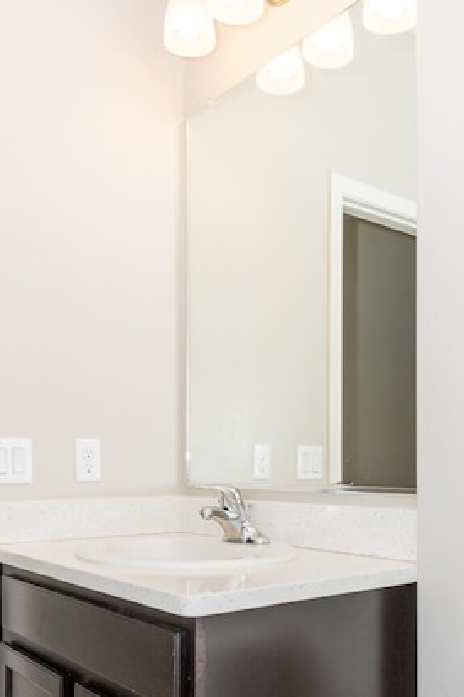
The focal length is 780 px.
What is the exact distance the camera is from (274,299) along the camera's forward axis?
1.86 meters

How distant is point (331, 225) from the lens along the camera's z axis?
5.56 ft

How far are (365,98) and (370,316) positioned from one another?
43 cm

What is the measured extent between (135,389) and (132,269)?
31 centimetres

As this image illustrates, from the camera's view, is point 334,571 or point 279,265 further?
point 279,265

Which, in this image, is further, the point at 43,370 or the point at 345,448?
the point at 43,370

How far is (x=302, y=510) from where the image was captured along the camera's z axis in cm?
167

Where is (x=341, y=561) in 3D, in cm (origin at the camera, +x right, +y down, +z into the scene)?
(21, 40, 142)

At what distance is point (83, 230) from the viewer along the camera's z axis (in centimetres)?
202

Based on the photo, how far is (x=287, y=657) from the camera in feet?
3.71

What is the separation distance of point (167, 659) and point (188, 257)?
1283 mm

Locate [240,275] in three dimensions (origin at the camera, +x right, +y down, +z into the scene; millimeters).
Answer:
(24, -165, 1971)

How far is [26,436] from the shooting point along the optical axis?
1850 mm

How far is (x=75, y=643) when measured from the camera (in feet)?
4.41

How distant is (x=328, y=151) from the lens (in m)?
1.74

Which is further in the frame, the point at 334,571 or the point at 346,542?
the point at 346,542

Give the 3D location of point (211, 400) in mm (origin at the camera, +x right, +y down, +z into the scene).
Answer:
(-50, 143, 2015)

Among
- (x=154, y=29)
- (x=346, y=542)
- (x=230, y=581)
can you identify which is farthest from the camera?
(x=154, y=29)

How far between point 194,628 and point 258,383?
2.91ft

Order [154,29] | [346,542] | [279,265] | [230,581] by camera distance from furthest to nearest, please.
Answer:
1. [154,29]
2. [279,265]
3. [346,542]
4. [230,581]

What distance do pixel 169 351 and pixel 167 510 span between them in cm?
43

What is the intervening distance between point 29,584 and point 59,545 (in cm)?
19

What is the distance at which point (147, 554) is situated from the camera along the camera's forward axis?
163 cm
